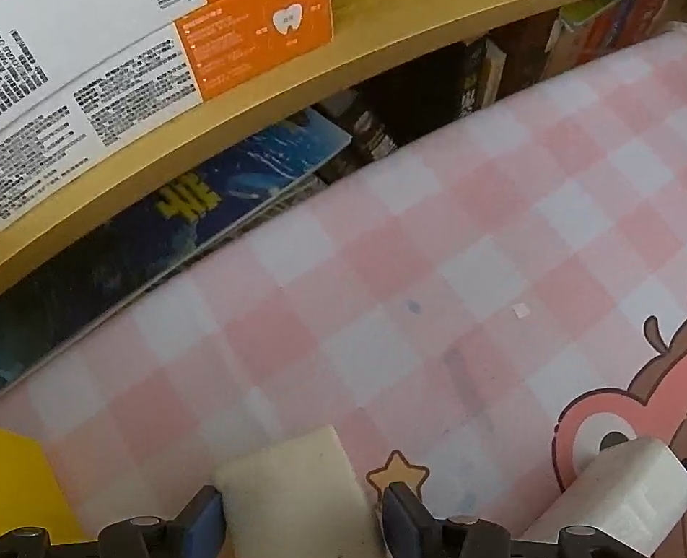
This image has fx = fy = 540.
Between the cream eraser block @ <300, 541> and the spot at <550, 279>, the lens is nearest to the cream eraser block @ <300, 541>.
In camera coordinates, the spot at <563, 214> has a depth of 20.6cm.
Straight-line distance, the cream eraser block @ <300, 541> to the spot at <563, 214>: 15.9cm.
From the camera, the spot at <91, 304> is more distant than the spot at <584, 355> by 3.7cm.
